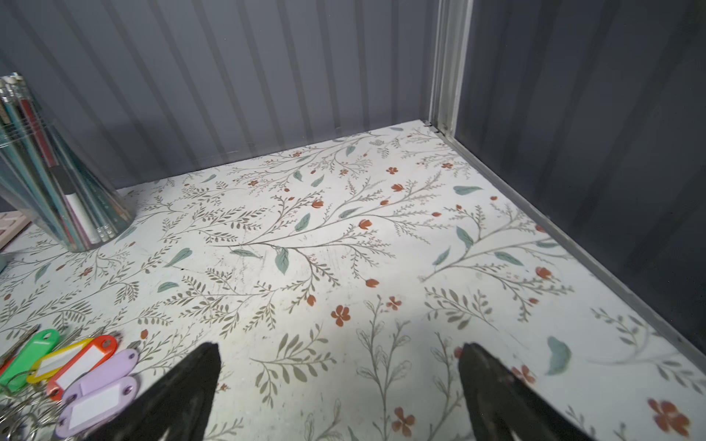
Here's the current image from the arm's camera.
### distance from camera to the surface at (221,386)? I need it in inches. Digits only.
7.3

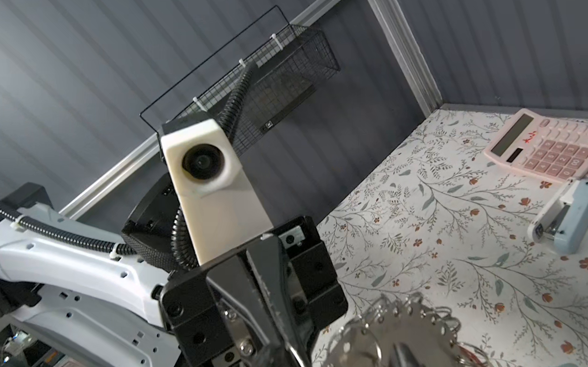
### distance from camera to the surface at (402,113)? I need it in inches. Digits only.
33.9

